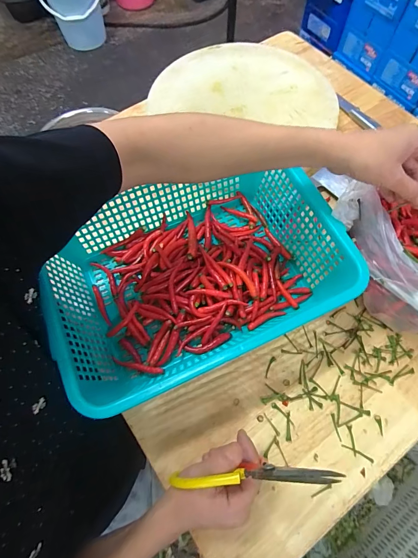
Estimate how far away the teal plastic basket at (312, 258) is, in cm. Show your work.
Endpoints: (48, 339), (329, 206)
Physical size ~ 45.2 cm
Size in the image = sqrt((329 - 48)**2 + (339 - 206)**2) = 311 px
Focal length ~ 310 px
Distance from the camera = focal length * physical size / size in the image = 310 * 45.2 / 311 = 45.1 cm
